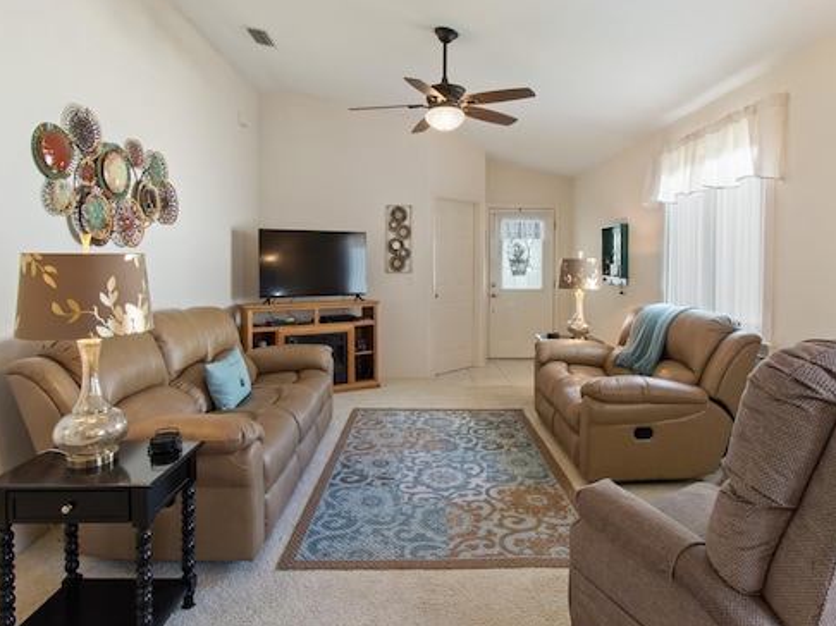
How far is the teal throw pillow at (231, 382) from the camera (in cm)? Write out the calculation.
Opposite edges: (220, 356), (237, 407)
True span ≈ 32.1 cm
Span in the image = √((237 − 220)² + (407 − 356)²) = 54 px
Focal length ≈ 550 px
Distance from the camera = focal length × true span ÷ span in the image = 550 × 32.1 ÷ 54 = 326.9 cm
